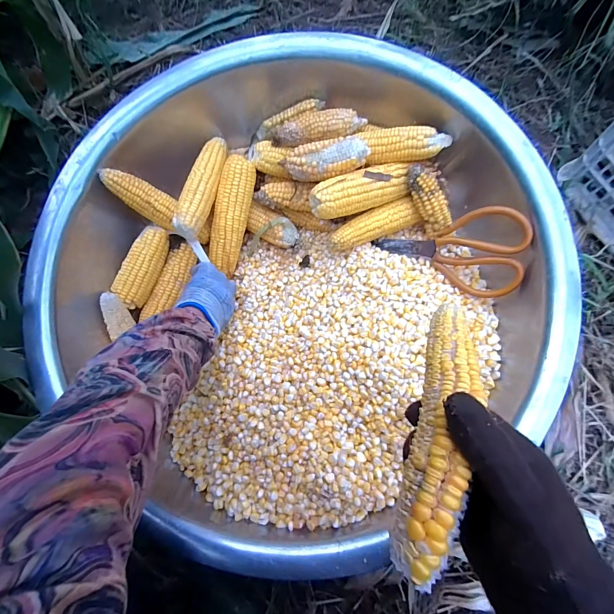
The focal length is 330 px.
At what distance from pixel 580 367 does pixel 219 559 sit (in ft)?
1.739

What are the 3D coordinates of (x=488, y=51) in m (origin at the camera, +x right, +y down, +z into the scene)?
(0.364, -0.511, 0.665)

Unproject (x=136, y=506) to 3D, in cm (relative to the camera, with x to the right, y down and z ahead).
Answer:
(-12.6, 14.7, 24.0)

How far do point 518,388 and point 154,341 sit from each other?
0.391 meters

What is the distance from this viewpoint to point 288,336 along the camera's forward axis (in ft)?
1.462

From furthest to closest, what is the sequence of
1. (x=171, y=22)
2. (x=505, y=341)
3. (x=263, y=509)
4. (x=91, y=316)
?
1. (x=171, y=22)
2. (x=91, y=316)
3. (x=505, y=341)
4. (x=263, y=509)

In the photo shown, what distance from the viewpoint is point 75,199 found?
44.1cm

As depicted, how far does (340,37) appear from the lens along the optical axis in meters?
0.446

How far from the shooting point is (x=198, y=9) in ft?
2.700

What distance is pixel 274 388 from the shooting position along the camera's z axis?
0.412 m

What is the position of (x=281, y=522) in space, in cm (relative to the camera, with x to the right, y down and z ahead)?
(-3.0, 24.6, 37.6)

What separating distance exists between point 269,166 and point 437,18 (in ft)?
1.836

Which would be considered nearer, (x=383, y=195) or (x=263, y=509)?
(x=263, y=509)

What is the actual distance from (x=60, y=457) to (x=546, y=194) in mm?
515

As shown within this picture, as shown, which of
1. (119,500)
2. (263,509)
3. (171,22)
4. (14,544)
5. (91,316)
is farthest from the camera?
(171,22)

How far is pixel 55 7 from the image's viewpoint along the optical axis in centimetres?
57.2

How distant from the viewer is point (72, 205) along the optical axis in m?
0.440

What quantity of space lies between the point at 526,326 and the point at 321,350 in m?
0.249

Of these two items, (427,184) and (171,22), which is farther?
(171,22)

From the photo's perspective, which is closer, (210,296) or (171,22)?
(210,296)

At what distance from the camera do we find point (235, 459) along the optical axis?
0.400 metres

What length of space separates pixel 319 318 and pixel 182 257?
243 millimetres

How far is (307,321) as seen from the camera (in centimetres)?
45.1
